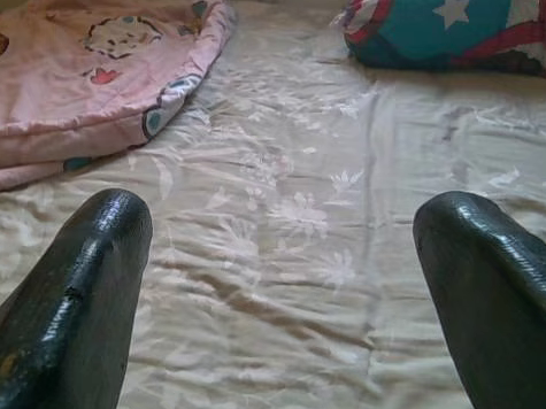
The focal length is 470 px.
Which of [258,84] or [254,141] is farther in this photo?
[258,84]

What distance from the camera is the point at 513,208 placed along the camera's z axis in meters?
0.631

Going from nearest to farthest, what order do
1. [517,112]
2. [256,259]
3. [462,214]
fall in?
[462,214] → [256,259] → [517,112]

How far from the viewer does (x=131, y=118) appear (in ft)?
2.247

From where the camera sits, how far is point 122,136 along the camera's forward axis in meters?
0.680

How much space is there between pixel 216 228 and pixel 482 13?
701 mm

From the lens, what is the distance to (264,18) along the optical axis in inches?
47.72

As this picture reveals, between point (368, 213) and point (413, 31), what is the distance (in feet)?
1.630

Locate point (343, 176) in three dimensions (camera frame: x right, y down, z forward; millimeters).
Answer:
(101, -41, 679)

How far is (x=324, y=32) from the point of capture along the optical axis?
3.769 feet

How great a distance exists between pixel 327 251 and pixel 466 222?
473mm

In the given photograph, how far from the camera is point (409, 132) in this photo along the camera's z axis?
78.1 centimetres

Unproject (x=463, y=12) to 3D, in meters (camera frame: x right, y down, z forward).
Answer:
(0.371, -0.376, 0.896)

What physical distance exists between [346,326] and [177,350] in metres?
0.169

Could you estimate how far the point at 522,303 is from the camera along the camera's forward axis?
0.225 ft

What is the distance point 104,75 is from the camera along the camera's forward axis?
856 millimetres

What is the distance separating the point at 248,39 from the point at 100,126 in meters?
0.548

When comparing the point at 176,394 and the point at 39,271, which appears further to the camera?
the point at 176,394

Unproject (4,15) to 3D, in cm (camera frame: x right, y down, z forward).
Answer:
(-65.8, -46.2, 106.5)

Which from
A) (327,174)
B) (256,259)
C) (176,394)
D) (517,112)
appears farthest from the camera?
(517,112)

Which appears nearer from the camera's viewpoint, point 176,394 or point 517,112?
point 176,394

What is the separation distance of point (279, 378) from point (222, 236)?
0.659ft

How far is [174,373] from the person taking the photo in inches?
16.37
